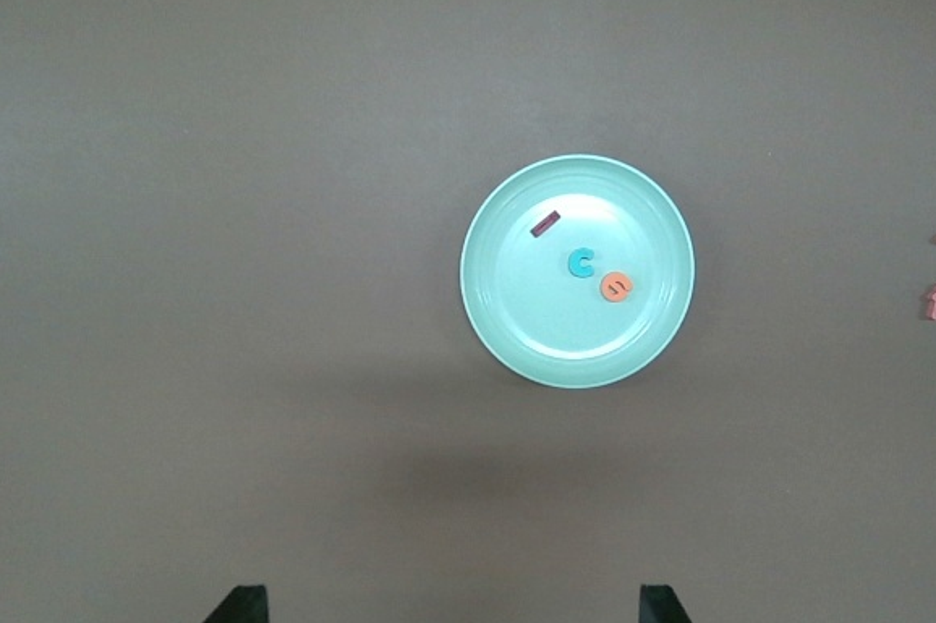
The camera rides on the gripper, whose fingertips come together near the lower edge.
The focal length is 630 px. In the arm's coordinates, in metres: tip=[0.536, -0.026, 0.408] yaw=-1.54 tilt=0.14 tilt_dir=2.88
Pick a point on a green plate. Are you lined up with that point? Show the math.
Green plate: at (525, 314)
Spot straight below the gripper: (502, 331)
Gap right in the image: about 0.020 m
Gap up in the image: about 0.014 m
Image right, in the arm's axes = (cos(yaw), sin(yaw)) = (cos(-1.54), sin(-1.54)) = (0.031, -1.000)
Image up, in the arm's axes = (-sin(yaw), cos(yaw)) = (1.000, 0.031)
Move = gap right * image right + gap up * image up = 0.020 * (0.031, -1.000) + 0.014 * (1.000, 0.031) = (0.015, -0.020) m
Goal = tip + move = (0.536, -0.026) + (0.015, -0.020) = (0.551, -0.046) m
Distance to move = sqrt(0.015^2 + (-0.020)^2) = 0.025 m
Lined up (within 0.02 m)? 0.025 >= 0.02, so no
